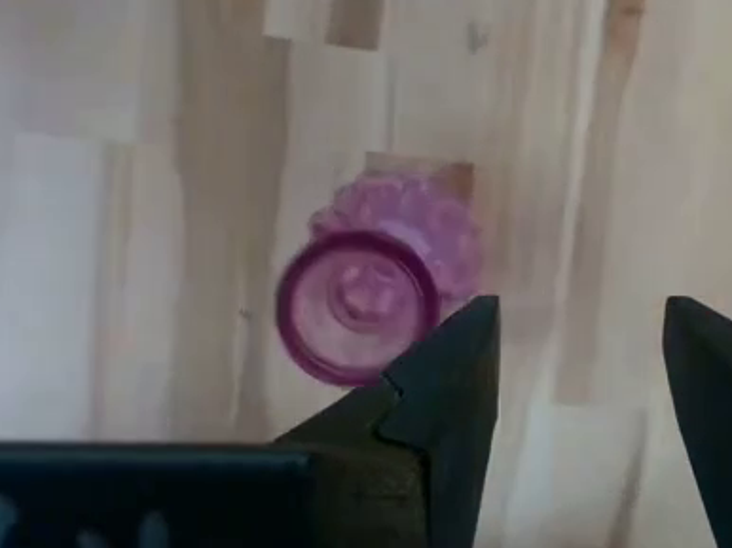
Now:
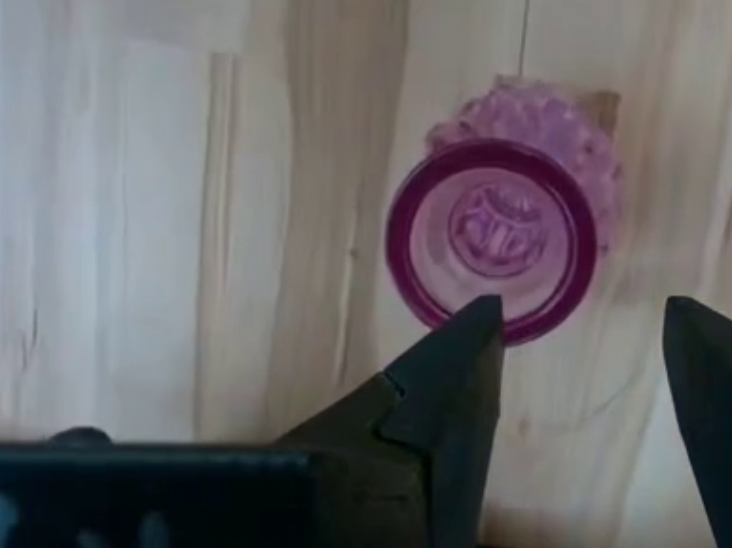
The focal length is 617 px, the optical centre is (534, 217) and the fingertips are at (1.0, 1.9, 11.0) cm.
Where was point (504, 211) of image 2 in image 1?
[372, 281]
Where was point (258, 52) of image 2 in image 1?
[151, 142]
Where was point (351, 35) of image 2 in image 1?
[237, 123]
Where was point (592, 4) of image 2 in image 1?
[447, 91]
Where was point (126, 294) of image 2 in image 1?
[18, 366]
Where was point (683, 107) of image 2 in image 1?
[529, 171]
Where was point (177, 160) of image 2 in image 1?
[72, 242]
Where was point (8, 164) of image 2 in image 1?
out of view
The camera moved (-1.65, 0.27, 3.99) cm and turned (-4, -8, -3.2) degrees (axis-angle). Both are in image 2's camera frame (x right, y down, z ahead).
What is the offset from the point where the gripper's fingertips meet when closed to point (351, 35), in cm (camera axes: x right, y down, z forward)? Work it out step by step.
In image 1: (237, 123)
Lens distortion: small
With the camera's turn undone = (237, 123) rotated by (4, 8, 3.2) degrees = (340, 71)
Disparity in y = 71 − 35 = 36 px
Pixels from centre = 71 − 217 = -146 px
Depth = (focal length × move down − pixels from centre × move ahead) ÷ disparity = (617 × 0.27 − (-146) × 3.99) ÷ 36 = (166.59 − (-582.54)) ÷ 36 = 749.13 ÷ 36 = 20.8 cm
Right of the camera = (x − centre x) × depth ÷ focal length = (351 − 534) × 20.8 ÷ 617 = -6.2 cm
Down from the camera = (y − centre y) × depth ÷ focal length = (35 − 217) × 20.8 ÷ 617 = -6.1 cm
From the fingertips = (right, down, depth) − fingertips = (-6.2, -6.1, 20.8) − (1.0, 1.9, 11.0) = (-7.2, -8.0, 9.8) cm
Would the fingertips close on that exact spot? no
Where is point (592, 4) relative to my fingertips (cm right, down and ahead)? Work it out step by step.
In image 1: (447, 91)
Lens distortion: small
With the camera's turn undone = (447, 91) rotated by (4, 8, 3.2) degrees = (541, 44)
Disparity in x = 541 − 592 = -51 px
Pixels from centre = 541 − 534 = 7 px
Depth = (focal length × move right − pixels from centre × move ahead) ÷ disparity = (617 × (-1.65) − 7 × 3.99) ÷ (-51) = (-1018.05 − 27.93) ÷ (-51) = -1045.98 ÷ (-51) = 20.5 cm
Right of the camera = (x − centre x) × depth ÷ focal length = (592 − 534) × 20.5 ÷ 617 = 1.9 cm
Down from the camera = (y − centre y) × depth ÷ focal length = (4 − 217) × 20.5 ÷ 617 = -7.1 cm
From the fingertips = (right, down, depth) − fingertips = (1.9, -7.1, 20.5) − (1.0, 1.9, 11.0) = (0.9, -9.0, 9.5) cm
Would the fingertips close on that exact spot? no
